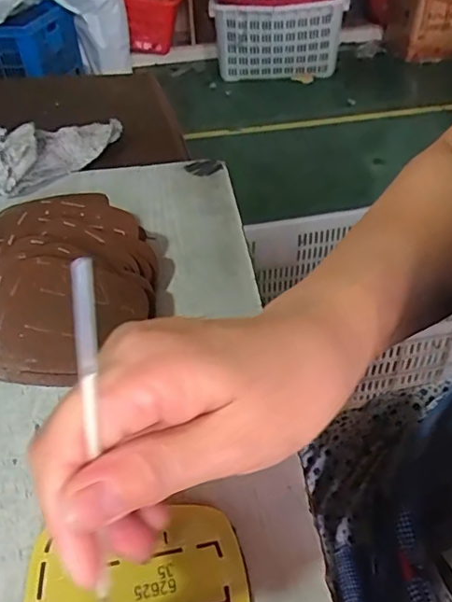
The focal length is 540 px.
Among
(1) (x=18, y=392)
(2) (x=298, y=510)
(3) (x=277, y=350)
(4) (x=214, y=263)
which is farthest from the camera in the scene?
(4) (x=214, y=263)

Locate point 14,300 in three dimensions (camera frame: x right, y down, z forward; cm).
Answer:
(-12.0, 0.0, 30.5)

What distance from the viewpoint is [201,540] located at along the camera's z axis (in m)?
0.213

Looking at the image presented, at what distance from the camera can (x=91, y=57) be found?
2598mm

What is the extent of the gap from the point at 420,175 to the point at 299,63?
2.593m

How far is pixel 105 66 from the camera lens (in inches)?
106.63

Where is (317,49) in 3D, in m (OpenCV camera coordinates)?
(0.420, -1.158, 2.637)

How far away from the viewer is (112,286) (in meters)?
0.316

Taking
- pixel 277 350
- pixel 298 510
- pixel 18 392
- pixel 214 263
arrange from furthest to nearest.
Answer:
pixel 214 263
pixel 18 392
pixel 298 510
pixel 277 350

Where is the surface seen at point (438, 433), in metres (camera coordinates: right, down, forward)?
(0.135, 0.085, 0.344)

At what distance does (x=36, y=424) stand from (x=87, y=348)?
0.436 ft

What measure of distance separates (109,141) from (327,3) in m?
2.318

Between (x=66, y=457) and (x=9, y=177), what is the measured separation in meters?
0.335

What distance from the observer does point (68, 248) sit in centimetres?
33.1

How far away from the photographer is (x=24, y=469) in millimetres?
246

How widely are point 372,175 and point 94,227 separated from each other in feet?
6.489

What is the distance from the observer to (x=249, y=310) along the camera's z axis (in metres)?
0.324

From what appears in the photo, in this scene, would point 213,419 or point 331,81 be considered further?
point 331,81

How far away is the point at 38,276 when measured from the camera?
31.2 cm

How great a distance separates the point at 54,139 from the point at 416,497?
415mm

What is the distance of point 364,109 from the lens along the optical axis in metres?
2.565

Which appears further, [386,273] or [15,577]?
[386,273]

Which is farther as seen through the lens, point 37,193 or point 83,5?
point 83,5
